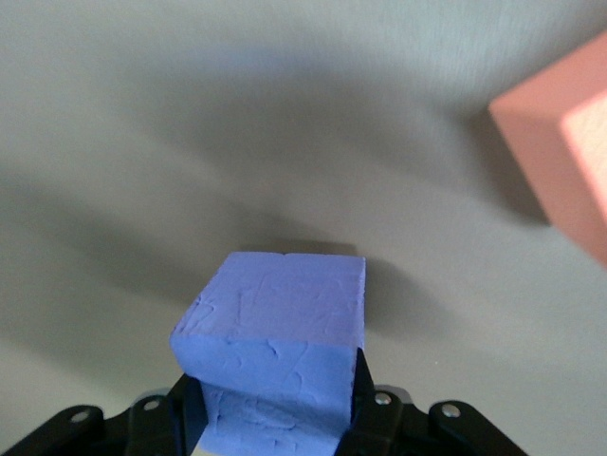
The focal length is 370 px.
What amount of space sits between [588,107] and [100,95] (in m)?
0.18

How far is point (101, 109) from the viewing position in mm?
170

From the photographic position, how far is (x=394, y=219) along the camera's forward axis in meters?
0.16

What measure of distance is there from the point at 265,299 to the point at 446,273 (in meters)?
0.09

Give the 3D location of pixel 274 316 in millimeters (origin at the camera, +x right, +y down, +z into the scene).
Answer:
(-11, 30, 125)

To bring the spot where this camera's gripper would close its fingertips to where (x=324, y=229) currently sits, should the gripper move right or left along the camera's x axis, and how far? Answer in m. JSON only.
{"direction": "right", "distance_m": 0.020}

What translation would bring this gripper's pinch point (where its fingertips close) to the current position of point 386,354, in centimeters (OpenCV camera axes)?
(5.3, 0.5, 2.6)

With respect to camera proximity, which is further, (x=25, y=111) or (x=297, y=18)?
(x=25, y=111)

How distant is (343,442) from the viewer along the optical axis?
88 mm

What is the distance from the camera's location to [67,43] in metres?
0.16

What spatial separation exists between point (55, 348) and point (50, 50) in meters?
0.18

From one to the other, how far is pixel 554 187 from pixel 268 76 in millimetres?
111

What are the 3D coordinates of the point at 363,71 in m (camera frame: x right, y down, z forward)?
(0.022, -0.061, 0.142)

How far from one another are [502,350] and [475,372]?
18 millimetres

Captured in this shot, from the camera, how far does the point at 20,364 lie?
0.835 ft

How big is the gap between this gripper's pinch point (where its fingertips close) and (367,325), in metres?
0.05

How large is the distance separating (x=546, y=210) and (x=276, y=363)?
0.12 meters

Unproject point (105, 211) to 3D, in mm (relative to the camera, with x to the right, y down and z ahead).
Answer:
(-105, -9, 191)

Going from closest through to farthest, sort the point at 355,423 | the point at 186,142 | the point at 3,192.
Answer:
the point at 355,423 < the point at 186,142 < the point at 3,192

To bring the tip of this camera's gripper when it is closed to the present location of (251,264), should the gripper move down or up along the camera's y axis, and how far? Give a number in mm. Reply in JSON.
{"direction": "up", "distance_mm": 45}

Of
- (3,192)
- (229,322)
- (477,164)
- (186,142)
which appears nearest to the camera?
(229,322)

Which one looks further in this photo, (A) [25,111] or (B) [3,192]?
(B) [3,192]

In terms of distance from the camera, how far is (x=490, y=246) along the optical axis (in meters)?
0.16

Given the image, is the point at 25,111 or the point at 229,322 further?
the point at 25,111

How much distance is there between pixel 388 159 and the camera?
0.500 ft

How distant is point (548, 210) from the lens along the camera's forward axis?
13.6 centimetres

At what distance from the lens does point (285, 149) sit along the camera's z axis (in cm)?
15.9
